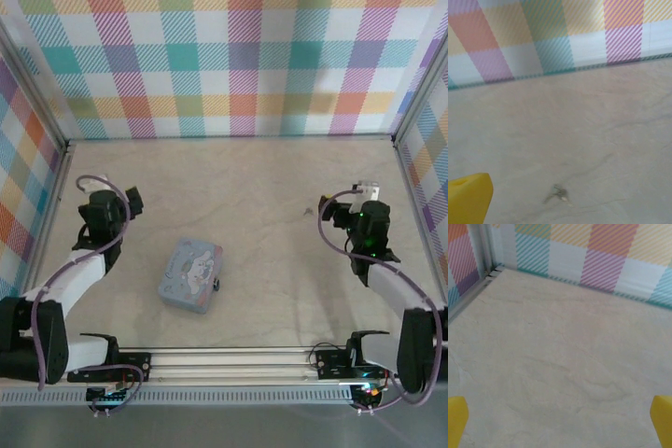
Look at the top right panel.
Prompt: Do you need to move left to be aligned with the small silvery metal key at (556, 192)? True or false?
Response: True.

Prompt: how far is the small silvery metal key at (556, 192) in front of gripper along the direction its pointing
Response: 0.111 m.

